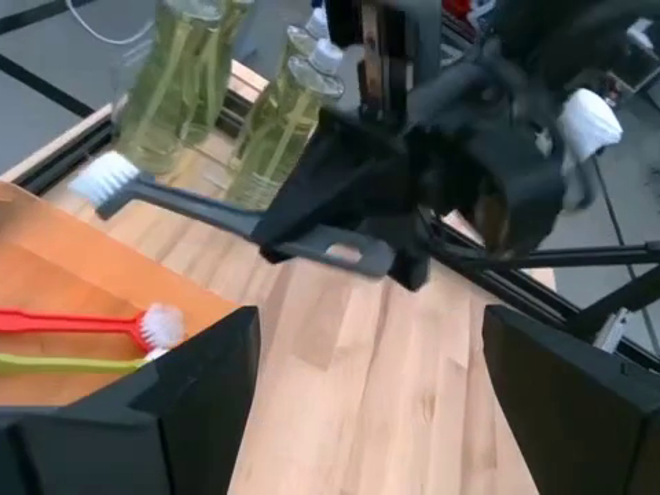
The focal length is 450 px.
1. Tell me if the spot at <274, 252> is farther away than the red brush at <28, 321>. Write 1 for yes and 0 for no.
0
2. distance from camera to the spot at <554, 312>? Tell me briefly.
73 centimeters from the camera.
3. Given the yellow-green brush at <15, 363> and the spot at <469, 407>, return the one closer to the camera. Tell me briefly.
I'd say the yellow-green brush at <15, 363>.
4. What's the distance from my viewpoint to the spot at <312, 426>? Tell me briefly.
Somewhere near 43 centimeters.
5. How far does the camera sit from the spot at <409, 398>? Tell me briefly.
Maybe 51 centimeters.
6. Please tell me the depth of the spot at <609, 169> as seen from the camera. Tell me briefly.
I'd say 425 centimeters.
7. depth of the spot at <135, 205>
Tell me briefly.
Close to 49 centimeters.
